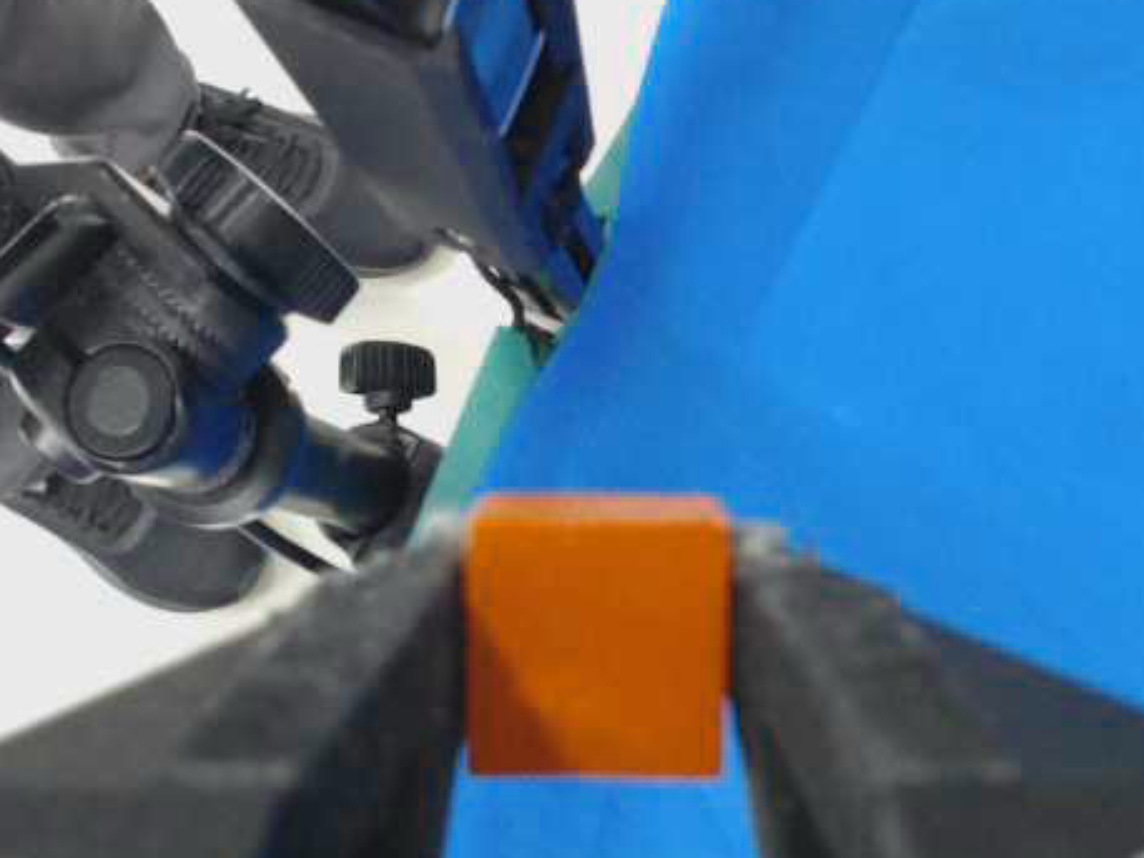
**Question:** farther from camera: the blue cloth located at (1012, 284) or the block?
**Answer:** the blue cloth

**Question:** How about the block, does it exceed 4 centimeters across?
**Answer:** no

